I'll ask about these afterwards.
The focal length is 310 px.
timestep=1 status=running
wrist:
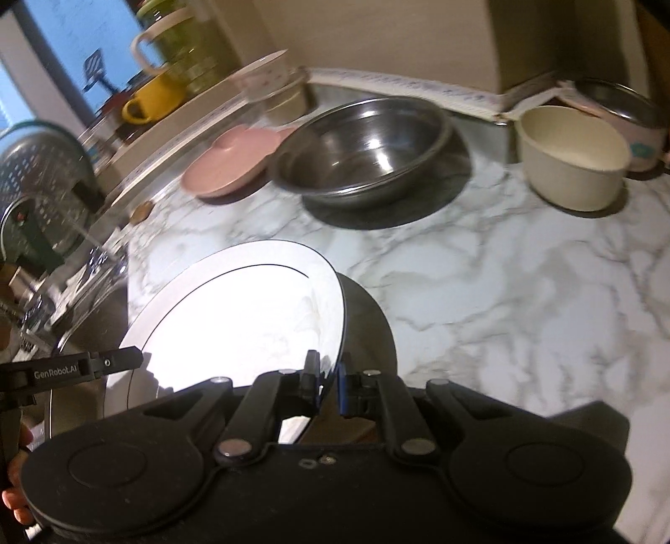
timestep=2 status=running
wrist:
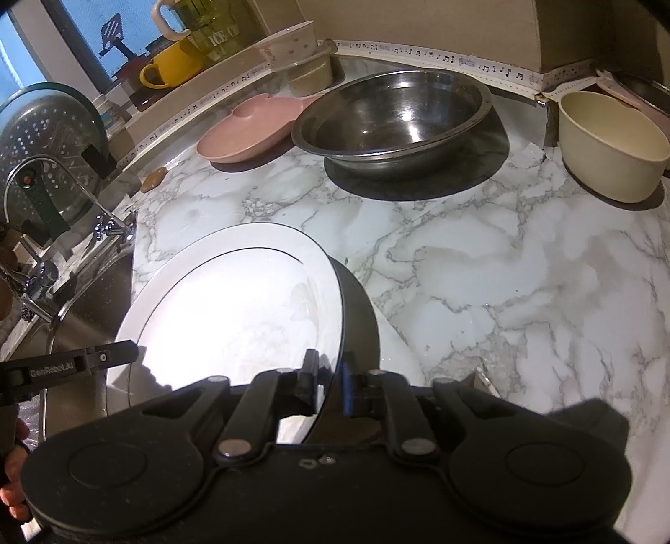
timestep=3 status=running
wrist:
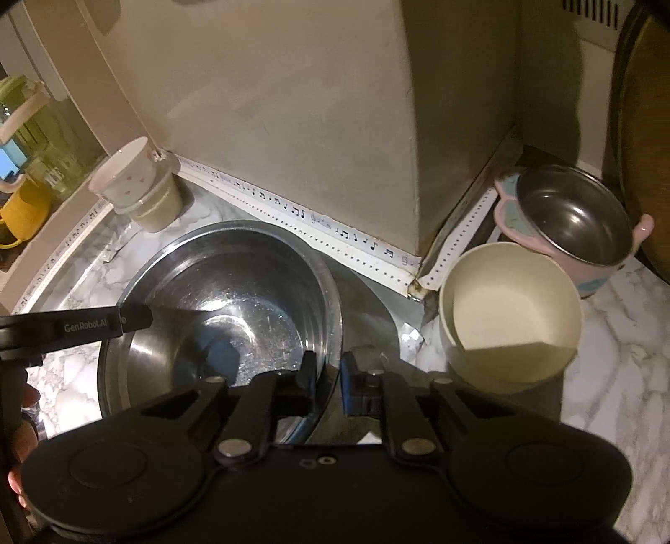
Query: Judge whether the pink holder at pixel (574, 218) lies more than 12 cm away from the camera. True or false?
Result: True.
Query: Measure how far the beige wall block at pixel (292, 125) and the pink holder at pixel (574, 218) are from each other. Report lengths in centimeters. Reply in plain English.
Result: Straight-line distance, the beige wall block at pixel (292, 125) to the pink holder at pixel (574, 218): 27.2 cm.
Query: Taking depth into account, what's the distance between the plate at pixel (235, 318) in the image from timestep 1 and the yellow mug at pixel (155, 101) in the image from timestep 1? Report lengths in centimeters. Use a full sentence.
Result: As the crow flies, the plate at pixel (235, 318) in the image from timestep 1 to the yellow mug at pixel (155, 101) in the image from timestep 1 is 51.2 cm.
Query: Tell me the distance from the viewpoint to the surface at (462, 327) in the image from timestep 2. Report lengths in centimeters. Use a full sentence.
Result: The surface at (462, 327) in the image from timestep 2 is at a depth of 16.8 cm.
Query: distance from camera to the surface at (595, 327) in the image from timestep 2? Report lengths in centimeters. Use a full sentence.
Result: The depth at the surface at (595, 327) in the image from timestep 2 is 13.3 cm.
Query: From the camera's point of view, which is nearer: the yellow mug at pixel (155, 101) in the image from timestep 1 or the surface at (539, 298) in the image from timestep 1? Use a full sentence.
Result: Of the yellow mug at pixel (155, 101) in the image from timestep 1 and the surface at (539, 298) in the image from timestep 1, the one in front from the camera's view is the surface at (539, 298) in the image from timestep 1.
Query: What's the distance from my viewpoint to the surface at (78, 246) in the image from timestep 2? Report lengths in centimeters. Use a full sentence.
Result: The range from the camera to the surface at (78, 246) in the image from timestep 2 is 49.8 cm.
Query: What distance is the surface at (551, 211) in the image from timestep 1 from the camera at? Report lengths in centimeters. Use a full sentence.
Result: The estimated depth of the surface at (551, 211) in the image from timestep 1 from the camera is 21.3 cm.
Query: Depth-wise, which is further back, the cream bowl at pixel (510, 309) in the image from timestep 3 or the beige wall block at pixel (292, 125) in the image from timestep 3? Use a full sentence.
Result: From the camera's viewpoint, the farther of the cream bowl at pixel (510, 309) in the image from timestep 3 and the beige wall block at pixel (292, 125) in the image from timestep 3 is the cream bowl.
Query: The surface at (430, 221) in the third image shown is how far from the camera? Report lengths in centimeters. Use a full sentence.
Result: The range from the camera to the surface at (430, 221) in the third image shown is 19.7 cm.
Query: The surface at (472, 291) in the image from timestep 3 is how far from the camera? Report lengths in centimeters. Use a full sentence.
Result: The z-distance from the camera to the surface at (472, 291) in the image from timestep 3 is 24.7 cm.
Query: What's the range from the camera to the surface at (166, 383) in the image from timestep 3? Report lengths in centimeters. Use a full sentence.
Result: From where the picture was taken, the surface at (166, 383) in the image from timestep 3 is about 19.5 cm away.
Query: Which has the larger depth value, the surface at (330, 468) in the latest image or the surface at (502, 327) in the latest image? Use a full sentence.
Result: Checking the surface at (330, 468) in the latest image against the surface at (502, 327) in the latest image, the farther from the camera turns out to be the surface at (502, 327) in the latest image.
